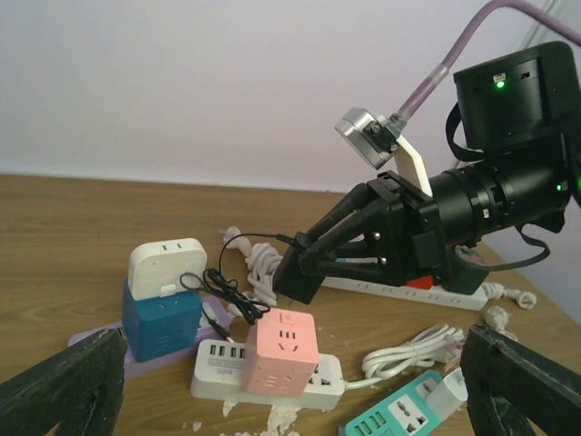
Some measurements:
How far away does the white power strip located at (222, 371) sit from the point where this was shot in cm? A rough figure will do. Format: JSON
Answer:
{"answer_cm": 35}
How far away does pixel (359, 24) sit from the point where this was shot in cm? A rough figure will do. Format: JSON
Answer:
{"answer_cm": 64}
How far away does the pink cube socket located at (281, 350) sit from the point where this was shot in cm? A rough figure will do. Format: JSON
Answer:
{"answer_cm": 32}
